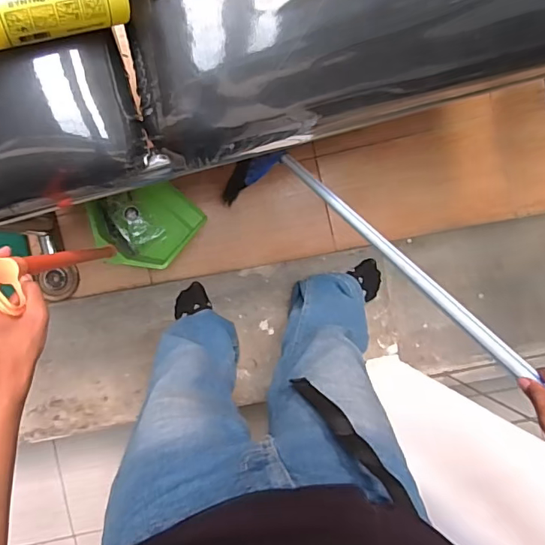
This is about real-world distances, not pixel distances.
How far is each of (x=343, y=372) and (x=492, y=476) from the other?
26.5 cm

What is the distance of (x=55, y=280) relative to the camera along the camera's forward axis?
3.818ft

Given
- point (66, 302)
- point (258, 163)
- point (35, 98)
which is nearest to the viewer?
point (35, 98)

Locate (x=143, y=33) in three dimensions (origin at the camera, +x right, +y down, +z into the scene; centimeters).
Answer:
(-15.8, -29.1, 55.2)

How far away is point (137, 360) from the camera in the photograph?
45.92 inches

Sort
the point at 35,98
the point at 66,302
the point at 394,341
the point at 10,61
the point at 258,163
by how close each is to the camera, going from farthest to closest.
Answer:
1. the point at 394,341
2. the point at 66,302
3. the point at 258,163
4. the point at 35,98
5. the point at 10,61

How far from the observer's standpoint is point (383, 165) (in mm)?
1283

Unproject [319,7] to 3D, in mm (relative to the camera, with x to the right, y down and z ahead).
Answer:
(52, -316, 568)

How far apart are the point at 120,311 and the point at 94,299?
0.067m

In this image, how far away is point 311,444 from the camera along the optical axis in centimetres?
53.2

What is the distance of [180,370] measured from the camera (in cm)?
72.3

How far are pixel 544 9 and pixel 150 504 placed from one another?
748 mm

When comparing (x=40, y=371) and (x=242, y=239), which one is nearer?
(x=40, y=371)

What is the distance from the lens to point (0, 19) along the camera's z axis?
0.458 metres

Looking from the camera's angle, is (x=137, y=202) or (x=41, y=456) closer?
(x=137, y=202)

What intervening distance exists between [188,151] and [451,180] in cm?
91.9

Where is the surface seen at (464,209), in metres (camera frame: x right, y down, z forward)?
(0.487, -0.169, 1.341)

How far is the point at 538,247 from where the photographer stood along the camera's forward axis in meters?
1.348

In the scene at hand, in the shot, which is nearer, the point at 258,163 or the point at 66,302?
the point at 258,163

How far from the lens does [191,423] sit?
1.769 ft

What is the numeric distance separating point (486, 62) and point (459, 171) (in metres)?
0.692

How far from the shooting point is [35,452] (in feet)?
4.527

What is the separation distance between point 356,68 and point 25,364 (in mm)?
509
